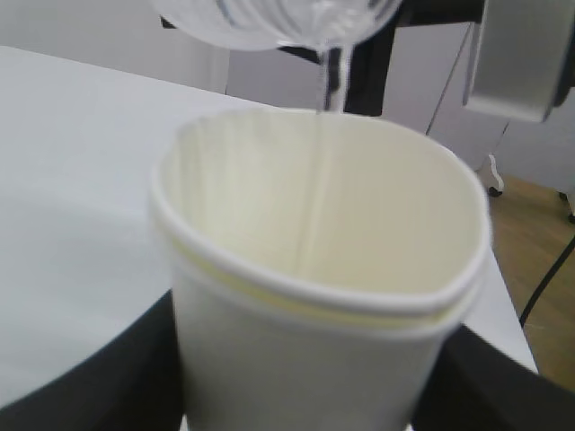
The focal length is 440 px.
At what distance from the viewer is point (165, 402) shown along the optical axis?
0.281ft

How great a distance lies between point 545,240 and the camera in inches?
66.59

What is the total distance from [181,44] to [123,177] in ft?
3.02

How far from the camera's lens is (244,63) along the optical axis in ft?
5.49

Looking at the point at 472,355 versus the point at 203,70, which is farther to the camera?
the point at 203,70

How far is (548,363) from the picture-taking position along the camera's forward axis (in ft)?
3.90

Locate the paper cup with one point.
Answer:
(323, 296)

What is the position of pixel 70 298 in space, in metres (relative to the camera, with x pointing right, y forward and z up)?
(-0.121, 0.248, -0.054)

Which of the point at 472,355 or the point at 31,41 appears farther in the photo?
the point at 31,41

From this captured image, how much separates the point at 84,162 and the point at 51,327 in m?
0.17

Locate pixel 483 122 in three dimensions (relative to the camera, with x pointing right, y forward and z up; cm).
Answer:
(80.8, 183.4, 32.2)

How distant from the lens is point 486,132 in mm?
1862

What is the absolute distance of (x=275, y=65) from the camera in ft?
5.51

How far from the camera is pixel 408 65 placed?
1684 millimetres

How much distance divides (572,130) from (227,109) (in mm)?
1866

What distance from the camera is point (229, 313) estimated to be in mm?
70

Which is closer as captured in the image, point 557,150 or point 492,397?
point 492,397

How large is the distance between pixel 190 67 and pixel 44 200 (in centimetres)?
106.2
